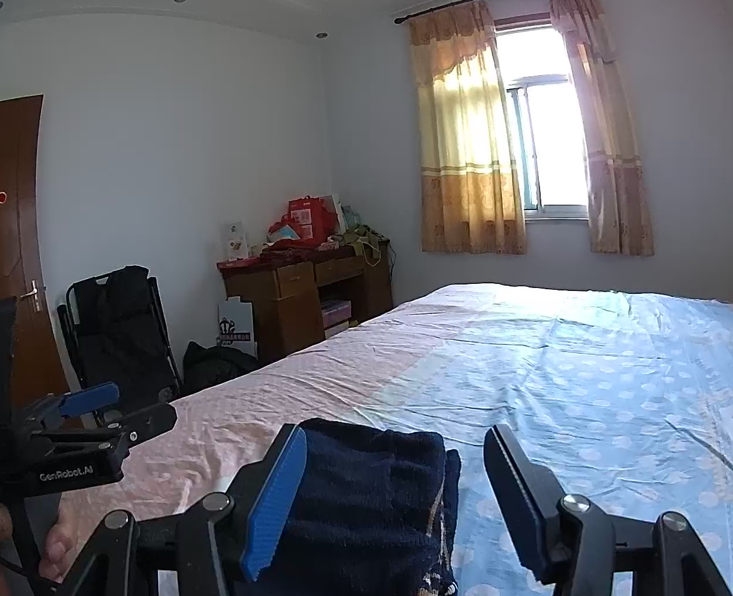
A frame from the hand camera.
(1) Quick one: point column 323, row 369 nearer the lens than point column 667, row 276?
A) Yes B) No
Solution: A
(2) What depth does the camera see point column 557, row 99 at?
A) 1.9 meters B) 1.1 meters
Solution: A
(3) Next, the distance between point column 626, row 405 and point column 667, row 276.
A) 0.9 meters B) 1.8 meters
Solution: B
